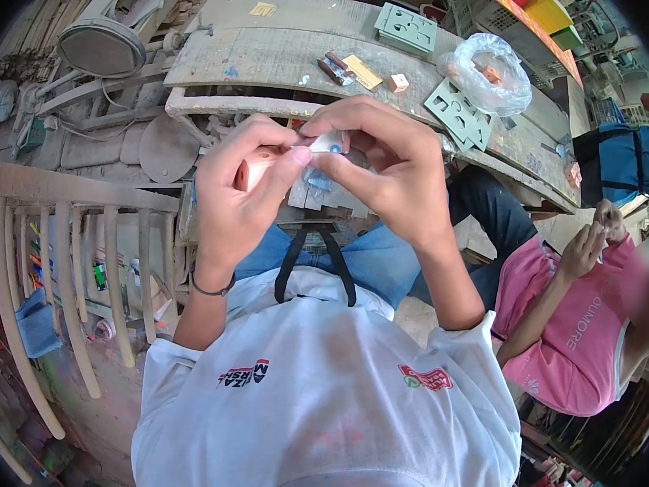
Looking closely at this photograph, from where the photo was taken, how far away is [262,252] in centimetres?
48.3

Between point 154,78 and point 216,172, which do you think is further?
point 154,78

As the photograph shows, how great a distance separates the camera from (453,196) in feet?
2.54

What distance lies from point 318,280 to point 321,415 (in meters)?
0.29

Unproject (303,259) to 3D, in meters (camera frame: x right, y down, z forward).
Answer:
(-0.041, 0.033, 0.504)

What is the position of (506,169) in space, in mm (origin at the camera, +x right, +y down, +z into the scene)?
(487, -200, 515)

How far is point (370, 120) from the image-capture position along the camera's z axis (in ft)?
0.43

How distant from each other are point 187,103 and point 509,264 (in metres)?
0.91

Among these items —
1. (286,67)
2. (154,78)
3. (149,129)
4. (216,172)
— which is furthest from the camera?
(149,129)

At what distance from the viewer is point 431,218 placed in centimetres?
15.8

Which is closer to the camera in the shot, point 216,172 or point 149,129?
point 216,172

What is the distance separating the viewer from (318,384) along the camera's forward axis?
0.19m

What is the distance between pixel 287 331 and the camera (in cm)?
25.6

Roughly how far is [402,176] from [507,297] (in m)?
0.60

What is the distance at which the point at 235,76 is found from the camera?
419 millimetres

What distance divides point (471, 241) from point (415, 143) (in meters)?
1.27

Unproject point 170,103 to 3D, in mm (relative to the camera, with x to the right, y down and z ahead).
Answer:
(-350, -325, 427)

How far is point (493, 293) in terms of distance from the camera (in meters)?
0.56

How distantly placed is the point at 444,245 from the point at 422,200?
0.05m

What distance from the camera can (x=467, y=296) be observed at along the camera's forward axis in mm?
242

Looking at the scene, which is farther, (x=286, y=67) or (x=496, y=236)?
(x=496, y=236)

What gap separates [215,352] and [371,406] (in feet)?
0.62

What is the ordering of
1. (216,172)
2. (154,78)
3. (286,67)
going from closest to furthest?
(216,172)
(286,67)
(154,78)
